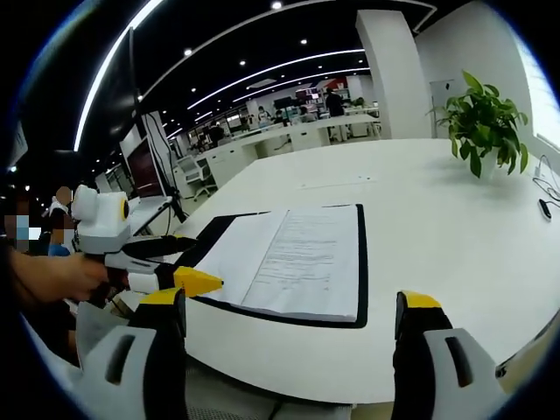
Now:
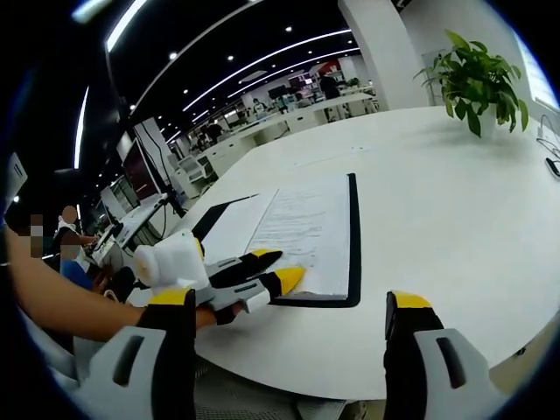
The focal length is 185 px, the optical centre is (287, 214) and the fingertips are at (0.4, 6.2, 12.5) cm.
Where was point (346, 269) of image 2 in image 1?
[356, 295]
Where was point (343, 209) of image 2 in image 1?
[352, 240]
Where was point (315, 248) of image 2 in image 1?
[328, 275]
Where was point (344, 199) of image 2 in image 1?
[353, 229]
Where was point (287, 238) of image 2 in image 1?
[299, 261]
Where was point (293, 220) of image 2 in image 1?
[305, 245]
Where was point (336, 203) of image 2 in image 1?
[346, 233]
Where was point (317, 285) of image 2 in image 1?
[329, 307]
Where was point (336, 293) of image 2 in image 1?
[347, 314]
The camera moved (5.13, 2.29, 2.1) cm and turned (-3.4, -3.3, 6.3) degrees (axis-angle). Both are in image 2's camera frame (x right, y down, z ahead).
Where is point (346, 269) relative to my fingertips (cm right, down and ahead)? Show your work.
In image 1: (356, 295)
Lens distortion: too large to triangulate
Estimated depth: about 21.9 cm
Right of the camera: about 7.6 cm
Down from the camera: about 6.9 cm
From the fingertips = (right, down, depth) - fingertips = (7.6, 6.9, 21.9) - (0.4, 6.2, 12.5) = (7.2, 0.7, 9.4) cm
Between the fingers? no
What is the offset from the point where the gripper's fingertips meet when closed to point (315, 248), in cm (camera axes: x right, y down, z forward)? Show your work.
In image 1: (328, 275)
Lens distortion: too large to triangulate
Estimated depth: about 26.7 cm
Right of the camera: about 4.2 cm
Down from the camera: about 5.0 cm
From the fingertips = (right, down, depth) - fingertips = (4.2, 5.0, 26.7) - (0.4, 6.2, 12.5) = (3.8, -1.2, 14.2) cm
Between the fingers? no
